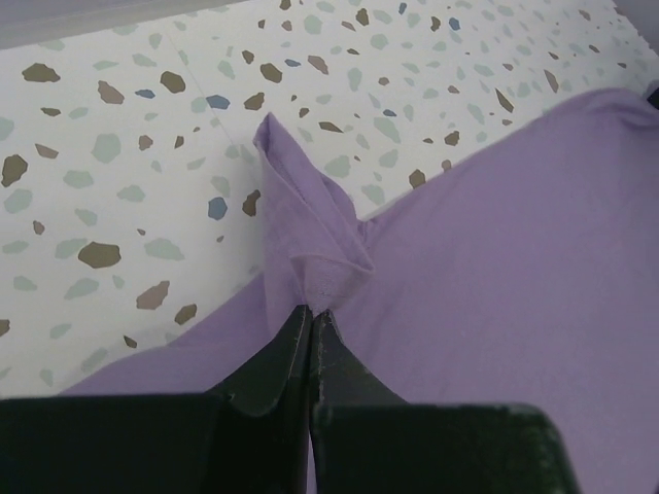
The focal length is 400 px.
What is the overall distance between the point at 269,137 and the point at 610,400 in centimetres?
30.4

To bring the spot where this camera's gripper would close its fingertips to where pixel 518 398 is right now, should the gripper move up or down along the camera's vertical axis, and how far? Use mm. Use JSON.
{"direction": "down", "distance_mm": 75}

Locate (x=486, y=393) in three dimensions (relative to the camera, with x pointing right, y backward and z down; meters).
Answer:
(0.099, -0.261, 0.094)

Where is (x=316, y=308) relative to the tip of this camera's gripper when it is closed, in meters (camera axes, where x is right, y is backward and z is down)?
(0.001, -0.003, -0.003)

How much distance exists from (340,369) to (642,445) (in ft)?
1.016

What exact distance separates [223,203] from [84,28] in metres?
0.162

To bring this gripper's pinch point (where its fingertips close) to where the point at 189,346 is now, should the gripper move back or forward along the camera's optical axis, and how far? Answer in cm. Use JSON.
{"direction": "forward", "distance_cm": 7.3}

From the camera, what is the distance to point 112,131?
250mm

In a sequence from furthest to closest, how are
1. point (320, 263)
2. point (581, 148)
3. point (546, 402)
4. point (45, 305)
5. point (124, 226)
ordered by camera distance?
point (581, 148), point (546, 402), point (124, 226), point (45, 305), point (320, 263)

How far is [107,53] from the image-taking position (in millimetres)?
267

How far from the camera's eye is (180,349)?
0.220 meters

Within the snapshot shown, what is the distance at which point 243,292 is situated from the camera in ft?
0.784

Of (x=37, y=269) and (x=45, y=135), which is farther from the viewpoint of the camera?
(x=45, y=135)

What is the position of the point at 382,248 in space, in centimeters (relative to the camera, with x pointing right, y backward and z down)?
(3.2, -27.6, -0.1)

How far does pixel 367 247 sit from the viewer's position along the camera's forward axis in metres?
0.273

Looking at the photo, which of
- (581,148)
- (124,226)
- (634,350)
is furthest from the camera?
(581,148)

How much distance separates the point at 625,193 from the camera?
367mm

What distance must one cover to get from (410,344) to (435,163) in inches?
5.66

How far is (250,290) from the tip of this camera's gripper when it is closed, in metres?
0.102

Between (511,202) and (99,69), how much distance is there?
0.314 metres

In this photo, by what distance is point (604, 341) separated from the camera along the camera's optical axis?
30.3cm

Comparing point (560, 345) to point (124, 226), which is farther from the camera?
point (560, 345)

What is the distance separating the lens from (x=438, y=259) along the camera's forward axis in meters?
0.286

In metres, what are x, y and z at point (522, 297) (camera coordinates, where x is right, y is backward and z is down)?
(0.138, -0.295, 0.035)

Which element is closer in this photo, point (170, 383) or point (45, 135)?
point (170, 383)

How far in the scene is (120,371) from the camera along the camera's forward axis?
0.209m

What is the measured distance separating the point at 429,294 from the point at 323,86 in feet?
0.579
